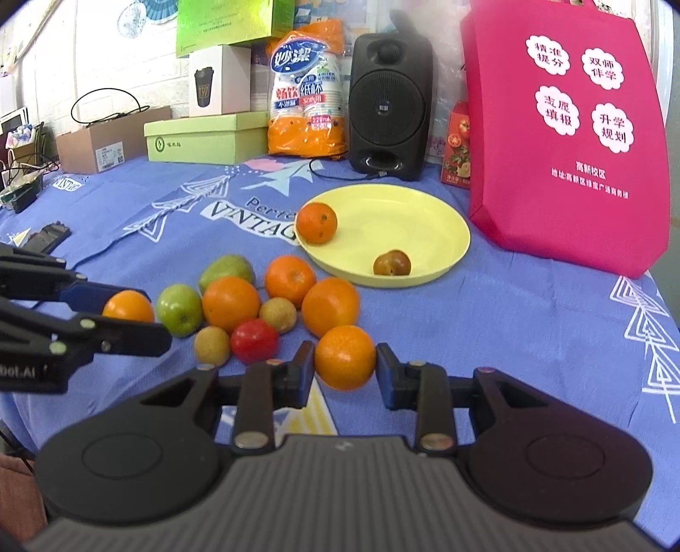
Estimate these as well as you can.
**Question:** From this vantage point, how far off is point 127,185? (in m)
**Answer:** approximately 0.471 meters

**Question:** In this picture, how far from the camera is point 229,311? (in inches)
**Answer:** approximately 8.1 inches

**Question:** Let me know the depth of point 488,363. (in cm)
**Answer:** approximately 20.3 centimeters

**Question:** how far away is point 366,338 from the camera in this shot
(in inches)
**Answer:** approximately 5.2 inches

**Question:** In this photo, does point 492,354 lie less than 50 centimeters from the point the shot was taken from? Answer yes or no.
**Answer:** yes

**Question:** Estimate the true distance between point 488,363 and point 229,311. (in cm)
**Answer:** approximately 18.7 centimeters

